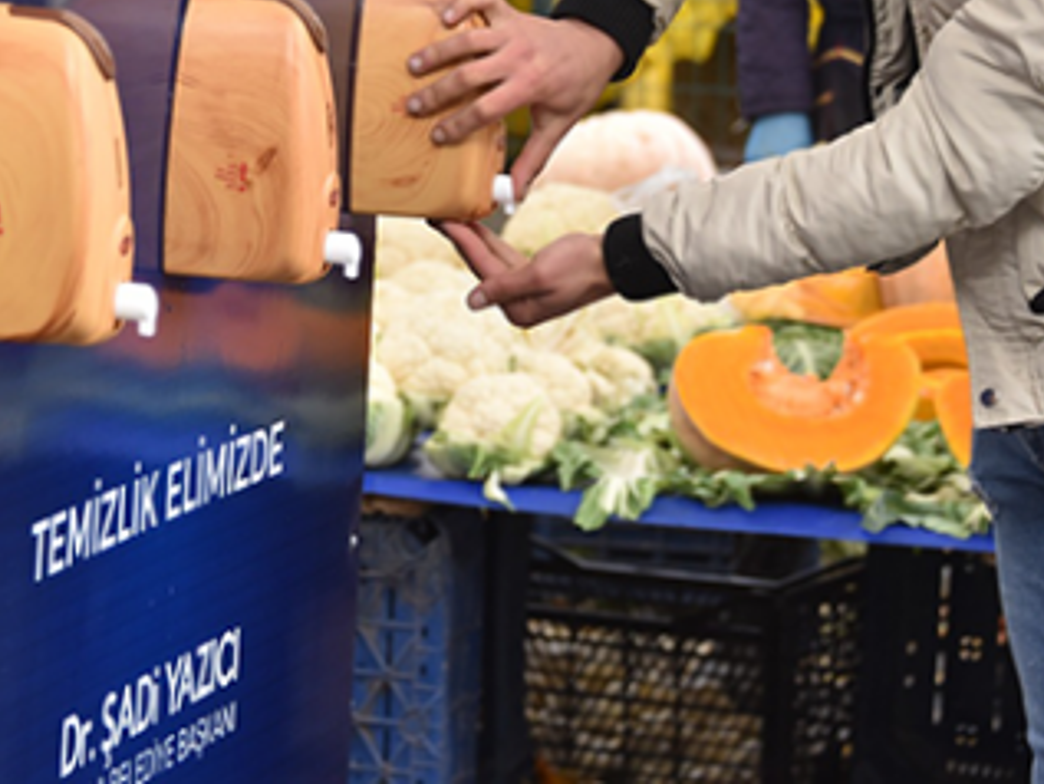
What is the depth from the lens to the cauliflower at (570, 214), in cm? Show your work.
Opposite edges: (502, 237), (620, 204)
Real size parallel to the image plane ~ 25.0 cm
Apparent size = sqrt((620 - 502)**2 + (237 - 204)**2) = 123 px
Focal length ~ 2470 px
Distance = focal length * real size / apparent size = 2470 * 25.0 / 123 = 502.0 cm
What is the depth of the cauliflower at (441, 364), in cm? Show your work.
Opposite edges: (400, 393), (501, 321)
Real size parallel to the image plane ~ 20.2 cm
Apparent size = sqrt((501 - 400)**2 + (393 - 321)**2) = 124 px
Distance = focal length * real size / apparent size = 2470 * 20.2 / 124 = 402.4 cm
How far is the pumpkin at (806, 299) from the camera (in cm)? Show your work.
Opposite edges: (742, 316), (880, 294)
Real size parallel to the image plane ~ 26.5 cm
Apparent size = sqrt((880 - 742)**2 + (316 - 294)**2) = 140 px
Distance = focal length * real size / apparent size = 2470 * 26.5 / 140 = 467.5 cm
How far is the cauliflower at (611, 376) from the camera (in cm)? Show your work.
Opposite edges: (576, 341), (618, 412)
Real size parallel to the image plane ~ 13.9 cm
Apparent size = sqrt((618 - 576)**2 + (412 - 341)**2) = 82 px
Distance = focal length * real size / apparent size = 2470 * 13.9 / 82 = 418.7 cm
